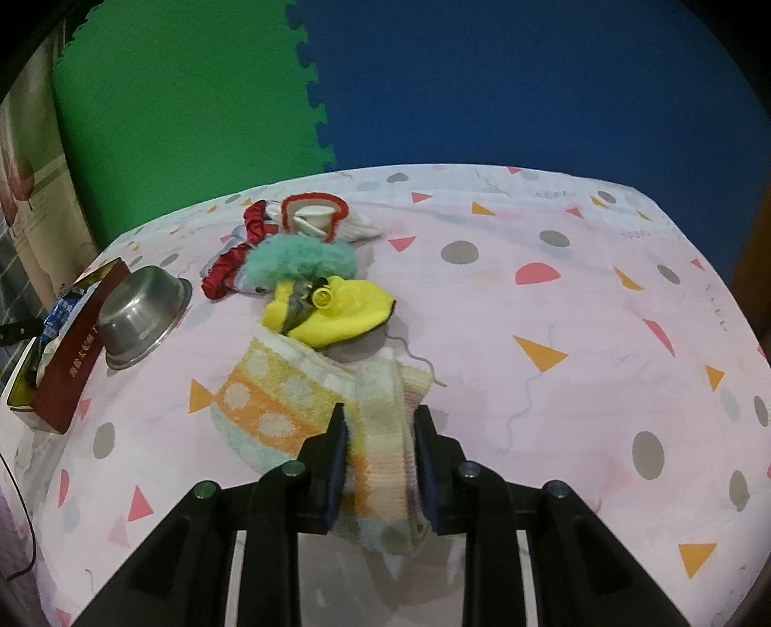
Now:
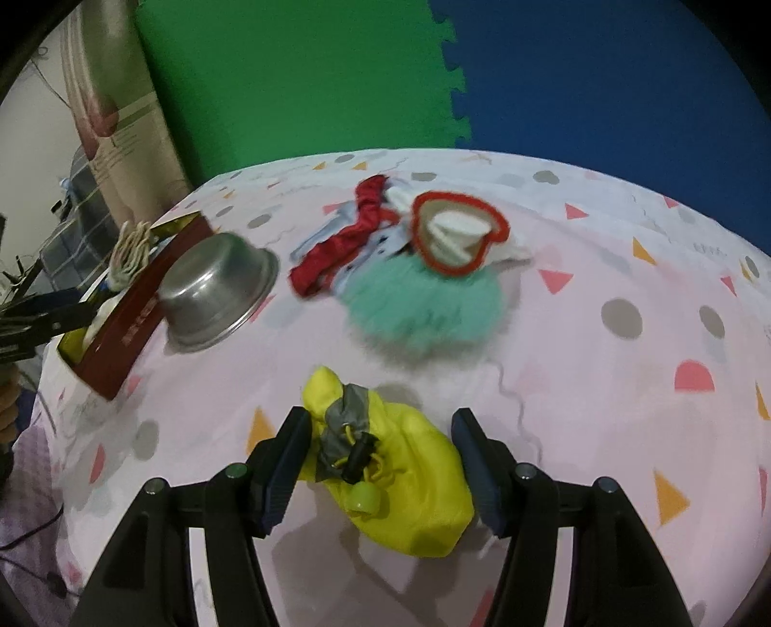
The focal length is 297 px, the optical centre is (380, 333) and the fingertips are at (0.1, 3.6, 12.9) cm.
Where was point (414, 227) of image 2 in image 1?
[284, 222]
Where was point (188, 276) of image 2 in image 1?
[120, 303]
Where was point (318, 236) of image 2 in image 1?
[220, 253]
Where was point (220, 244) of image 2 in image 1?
[143, 273]
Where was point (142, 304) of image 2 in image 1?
[81, 340]
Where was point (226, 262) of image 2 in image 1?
[150, 286]
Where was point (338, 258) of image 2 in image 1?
[236, 263]
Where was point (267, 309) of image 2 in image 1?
[187, 316]
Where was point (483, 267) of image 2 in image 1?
[336, 238]
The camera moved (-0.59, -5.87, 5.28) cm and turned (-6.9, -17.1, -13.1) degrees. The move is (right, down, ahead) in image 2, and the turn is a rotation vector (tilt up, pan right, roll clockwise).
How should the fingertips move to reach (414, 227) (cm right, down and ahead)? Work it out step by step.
Match in image 1: (284, 222)
Lens distortion: too large to triangulate
Depth ≈ 14.2 cm
Right of the camera ≈ 1.7 cm
Down from the camera ≈ -5.3 cm
Offset = (right, down, depth) - fingertips = (1.7, -5.3, 14.2) - (0.1, 3.6, 12.9) = (1.6, -8.9, 1.3) cm
If I closed now, would that point be between the fingertips? no
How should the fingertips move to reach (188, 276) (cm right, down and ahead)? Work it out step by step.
Match in image 1: (120, 303)
Lens distortion: too large to triangulate
Depth ≈ 20.1 cm
Right of the camera ≈ -15.6 cm
Down from the camera ≈ -4.6 cm
Offset = (right, down, depth) - fingertips = (-15.6, -4.6, 20.1) - (0.1, 3.6, 12.9) = (-15.7, -8.2, 7.2) cm
If I closed now, would that point be between the fingertips? no
